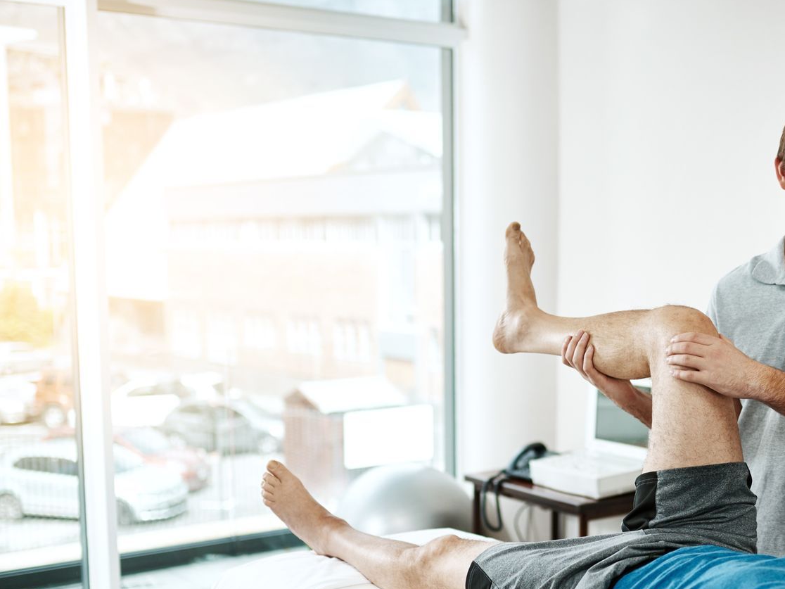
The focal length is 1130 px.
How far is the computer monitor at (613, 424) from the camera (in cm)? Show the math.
Edge pixels: (595, 388), (595, 453)
Physical size ~ 19.9 cm
Size in pixels = 453 - 388 = 65 px
Distance = focal length * physical size / size in pixels = 1130 * 19.9 / 65 = 346.0 cm
